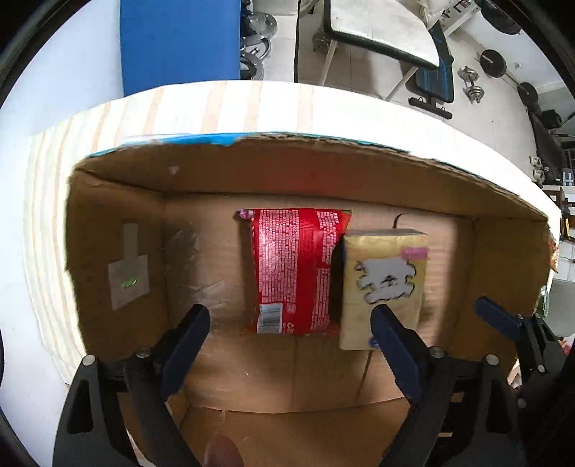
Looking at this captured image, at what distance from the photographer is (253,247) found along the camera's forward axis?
14.6cm

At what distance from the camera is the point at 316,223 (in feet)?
0.48

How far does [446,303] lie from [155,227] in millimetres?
296

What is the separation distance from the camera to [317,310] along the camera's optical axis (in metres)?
0.15

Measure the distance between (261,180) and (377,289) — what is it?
10.4cm

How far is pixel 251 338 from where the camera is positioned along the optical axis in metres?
0.18

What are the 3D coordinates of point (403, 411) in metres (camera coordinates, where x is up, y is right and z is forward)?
(-0.206, 0.140, 0.183)

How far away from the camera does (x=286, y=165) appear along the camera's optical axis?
89 mm

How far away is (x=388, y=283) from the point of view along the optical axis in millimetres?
139

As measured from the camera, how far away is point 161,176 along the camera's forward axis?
0.325ft

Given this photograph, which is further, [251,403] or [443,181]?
[251,403]

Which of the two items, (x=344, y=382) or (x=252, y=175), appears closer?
(x=252, y=175)

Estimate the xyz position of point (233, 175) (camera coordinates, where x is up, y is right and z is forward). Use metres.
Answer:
(0.035, -0.029, 0.106)

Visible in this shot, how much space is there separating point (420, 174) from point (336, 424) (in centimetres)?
25.2

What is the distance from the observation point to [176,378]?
0.220 ft

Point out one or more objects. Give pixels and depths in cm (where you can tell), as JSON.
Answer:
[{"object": "pale striped tabletop", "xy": [215, 107]}, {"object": "glossy red plastic snack packet", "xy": [291, 269], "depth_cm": 14.6}, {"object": "blue panel", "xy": [179, 39]}, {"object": "weight bench", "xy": [380, 28]}, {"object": "soft yellow tissue pack", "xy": [384, 287], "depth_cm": 13.9}, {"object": "open brown corrugated cardboard box", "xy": [119, 200], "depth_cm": 10.0}]

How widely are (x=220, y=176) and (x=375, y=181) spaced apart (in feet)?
0.26

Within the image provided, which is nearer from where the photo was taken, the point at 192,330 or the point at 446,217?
the point at 192,330
